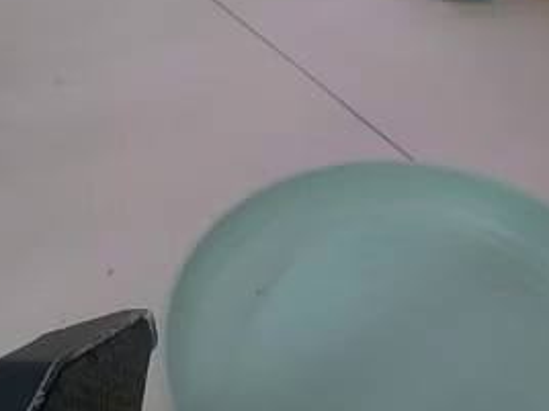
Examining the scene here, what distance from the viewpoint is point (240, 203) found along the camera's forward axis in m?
0.302

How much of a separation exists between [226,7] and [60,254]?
0.199 m

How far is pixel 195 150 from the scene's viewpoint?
36.0 centimetres

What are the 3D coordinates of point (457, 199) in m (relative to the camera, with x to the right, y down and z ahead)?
(0.075, -0.002, 0.327)

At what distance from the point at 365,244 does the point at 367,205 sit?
1.8 centimetres

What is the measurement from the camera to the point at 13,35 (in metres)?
0.408

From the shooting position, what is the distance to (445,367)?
282 mm

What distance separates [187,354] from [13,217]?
0.327 feet

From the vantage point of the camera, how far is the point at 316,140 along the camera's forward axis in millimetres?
377

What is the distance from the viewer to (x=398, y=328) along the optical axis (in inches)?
11.46

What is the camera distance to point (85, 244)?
0.309 m

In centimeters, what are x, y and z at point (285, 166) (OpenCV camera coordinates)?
(0.5, -1.6, 36.0)

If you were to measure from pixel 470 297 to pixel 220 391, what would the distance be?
10.6cm

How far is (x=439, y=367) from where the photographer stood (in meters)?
0.282

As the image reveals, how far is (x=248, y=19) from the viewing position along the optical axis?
1.449ft

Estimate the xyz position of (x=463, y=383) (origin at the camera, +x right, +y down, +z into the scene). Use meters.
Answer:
(0.067, 0.063, 0.277)

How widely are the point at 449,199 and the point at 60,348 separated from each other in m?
0.262

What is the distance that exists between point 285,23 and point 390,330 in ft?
0.695
